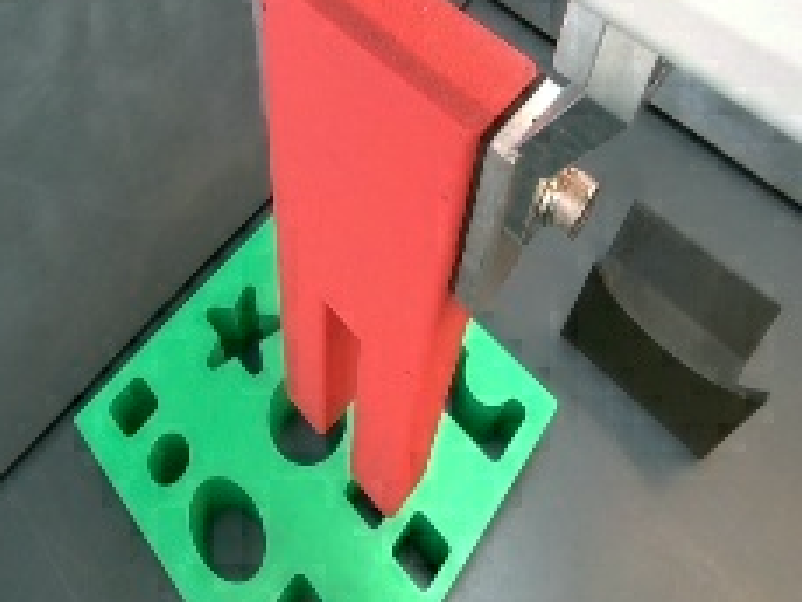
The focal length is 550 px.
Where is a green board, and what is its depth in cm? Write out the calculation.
Position in the image: (323, 505)
Edge pixels: (116, 371), (453, 578)
Apparent size = √((453 − 116)² + (578 − 371)²) = 395 px
Actual size ≈ 23.9 cm
Depth = focal length × actual size / apparent size = 550 × 23.9 / 395 = 33.3 cm
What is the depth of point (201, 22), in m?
0.449
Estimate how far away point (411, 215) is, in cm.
13.0
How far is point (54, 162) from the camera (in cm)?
39.5
